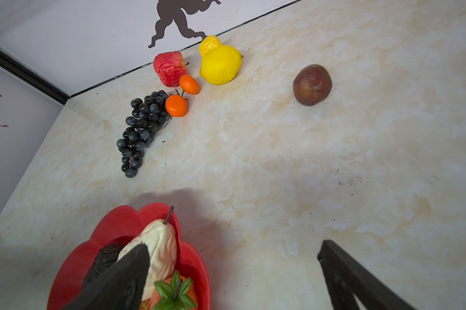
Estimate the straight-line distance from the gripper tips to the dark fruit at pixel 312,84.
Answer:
0.228 m
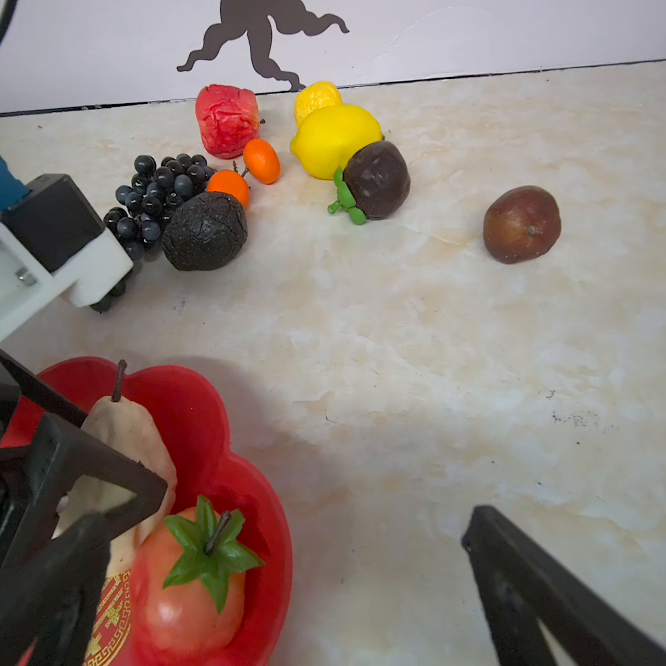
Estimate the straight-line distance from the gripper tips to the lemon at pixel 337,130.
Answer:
0.338 m
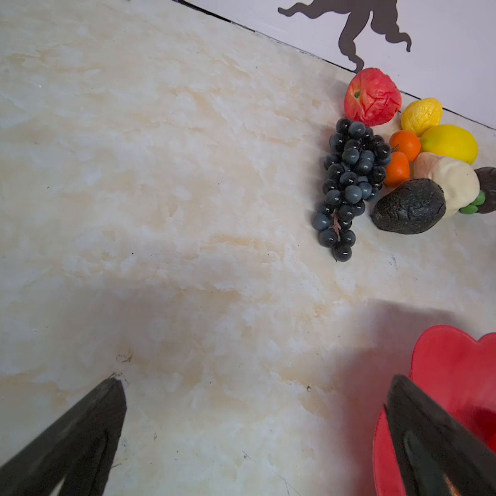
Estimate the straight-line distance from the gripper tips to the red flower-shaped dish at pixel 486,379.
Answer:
0.272 m
